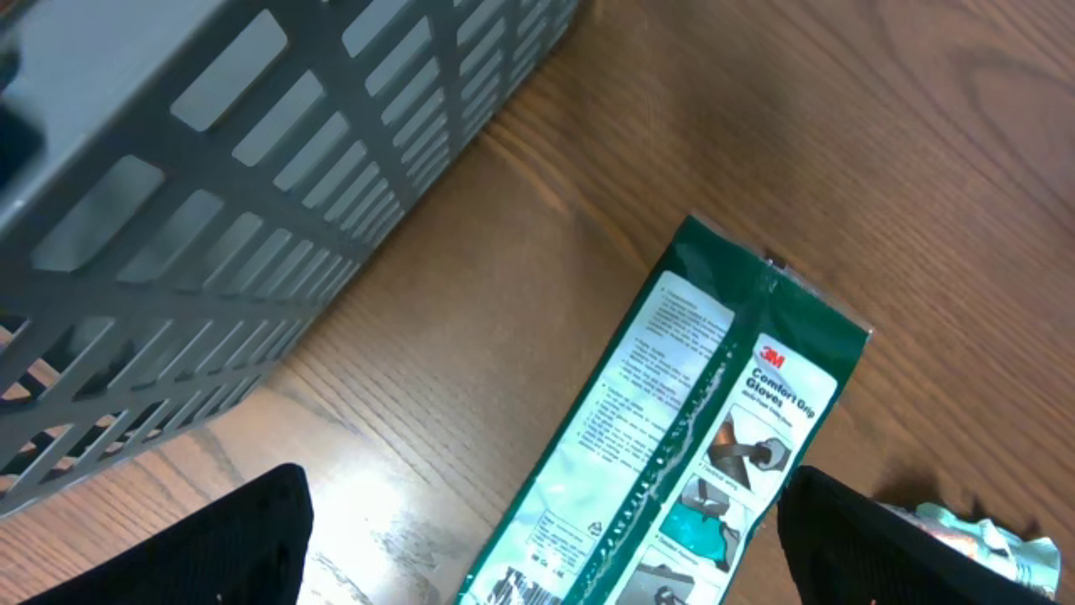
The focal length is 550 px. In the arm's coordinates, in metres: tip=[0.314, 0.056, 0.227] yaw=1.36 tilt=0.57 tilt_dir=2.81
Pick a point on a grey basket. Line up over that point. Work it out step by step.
Grey basket: at (195, 220)
Spot straight below the gripper: (508, 403)
Offset right in the image ≈ -0.077 m
Offset up in the image ≈ 0.055 m
Image right, in the arm's axes = (cos(yaw), sin(yaw)) = (cos(1.36), sin(1.36)) = (0.209, 0.978)
Image up, in the arm's axes = (-sin(yaw), cos(yaw)) = (-0.978, 0.209)
Move = offset right * image right + offset up * image up = -0.077 * (0.209, 0.978) + 0.055 * (-0.978, 0.209) = (-0.070, -0.064) m
New position = tip + move = (0.314, 0.056) + (-0.070, -0.064) = (0.244, -0.008) m
Distance to move = sqrt((-0.070)^2 + (-0.064)^2) = 0.095 m
Already lined up (within 0.02 m)? 0.095 >= 0.02, so no
